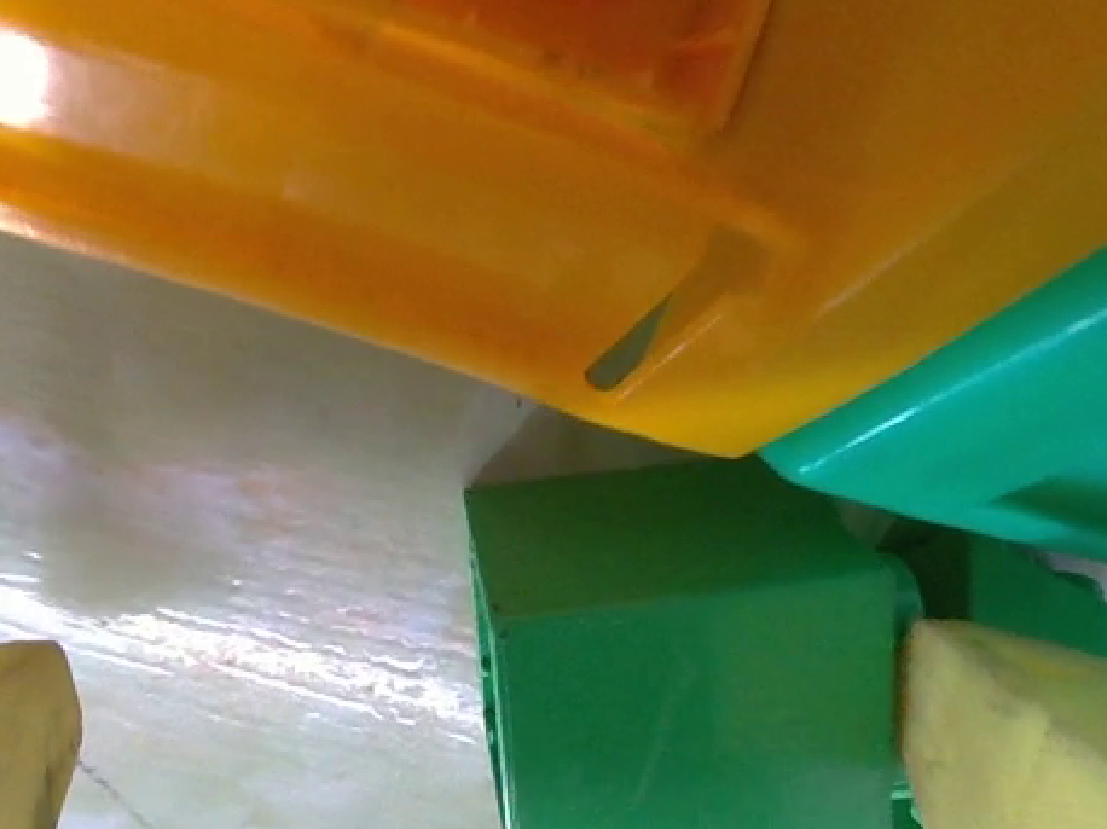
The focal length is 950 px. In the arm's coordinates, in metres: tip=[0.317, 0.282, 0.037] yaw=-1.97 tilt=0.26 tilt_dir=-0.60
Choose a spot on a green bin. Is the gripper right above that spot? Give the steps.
Green bin: pixel (1040, 404)
Where the gripper would land: (483, 677)
Offset right in the image ≈ 0.037 m
Offset up in the image ≈ 0.033 m
Image right, in the arm's axes = (cos(yaw), sin(yaw)) = (cos(-1.97), sin(-1.97)) = (-0.389, -0.921)
Image up, in the arm's axes = (-sin(yaw), cos(yaw)) = (0.921, -0.389)
Move = offset right · image right + offset up · image up = 0.037 · (-0.389, -0.921) + 0.033 · (0.921, -0.389) = (0.016, -0.047) m
New position = tip + move = (0.317, 0.282) + (0.016, -0.047) = (0.333, 0.235) m
Distance to move = √(0.016² + (-0.047)²) = 0.050 m
Lined up (within 0.02 m)? 0.050 ≥ 0.02, so no
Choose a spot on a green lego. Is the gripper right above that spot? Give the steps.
Green lego: pixel (677, 670)
Where the gripper would land: (483, 677)
Offset right in the image ≈ 0.019 m
Offset up in the image ≈ 0.002 m
Image right, in the arm's axes = (cos(yaw), sin(yaw)) = (cos(-1.97), sin(-1.97)) = (-0.389, -0.921)
Image up, in the arm's axes = (-sin(yaw), cos(yaw)) = (0.921, -0.389)
Move = offset right · image right + offset up · image up = 0.019 · (-0.389, -0.921) + 0.002 · (0.921, -0.389) = (-0.006, -0.018) m
New position = tip + move = (0.317, 0.282) + (-0.006, -0.018) = (0.311, 0.264) m
Distance to move = √((-0.006)² + (-0.018)²) = 0.019 m
Lined up (within 0.02 m)? 0.019 < 0.02, so yes
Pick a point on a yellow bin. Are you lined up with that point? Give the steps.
Yellow bin: pixel (291, 187)
Where the gripper would land: (483, 677)
Offset right in the image ≈ -0.013 m
Offset up in the image ≈ 0.049 m
Image right, in the arm's axes = (cos(yaw), sin(yaw)) = (cos(-1.97), sin(-1.97)) = (-0.389, -0.921)
Image up, in the arm's axes = (-sin(yaw), cos(yaw)) = (0.921, -0.389)
Move = offset right · image right + offset up · image up = -0.013 · (-0.389, -0.921) + 0.049 · (0.921, -0.389) = (0.050, -0.007) m
New position = tip + move = (0.317, 0.282) + (0.050, -0.007) = (0.367, 0.275) m
Distance to move = √(0.050² + (-0.007)²) = 0.050 m
Lined up (within 0.02 m)? 0.050 ≥ 0.02, so no
